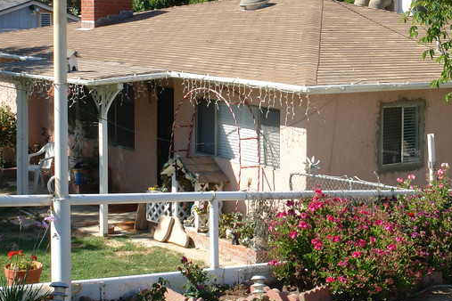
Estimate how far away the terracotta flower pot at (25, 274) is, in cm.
780.1
